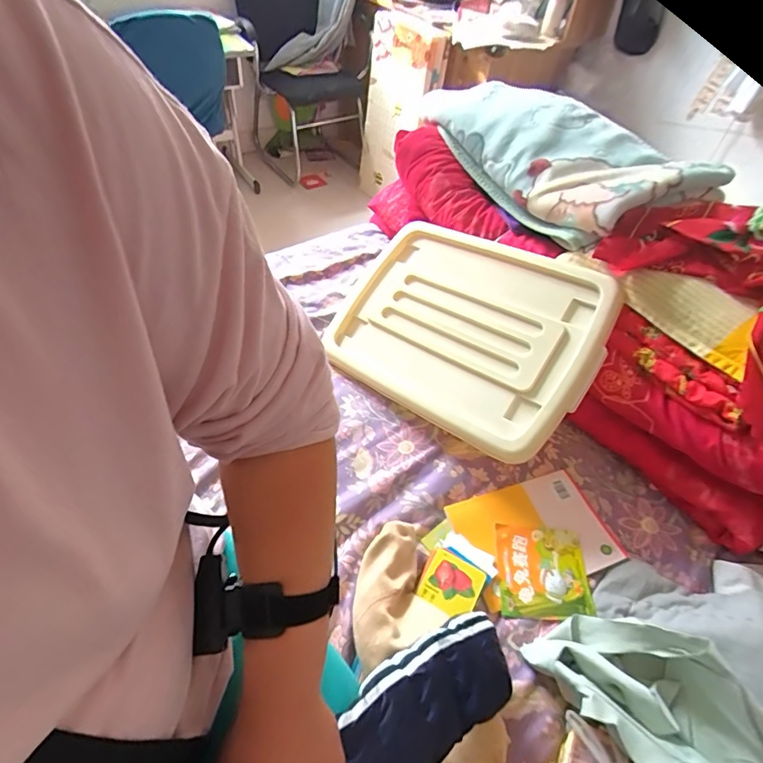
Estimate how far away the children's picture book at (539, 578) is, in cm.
71.7
